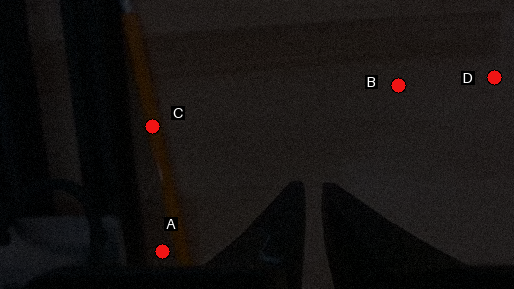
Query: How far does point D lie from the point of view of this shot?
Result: 6.3 inches.
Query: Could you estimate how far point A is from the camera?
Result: 8.1 inches.
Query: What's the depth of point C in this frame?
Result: 7.5 inches.
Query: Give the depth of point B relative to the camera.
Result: 6.6 inches.
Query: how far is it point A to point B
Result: 6.6 inches.
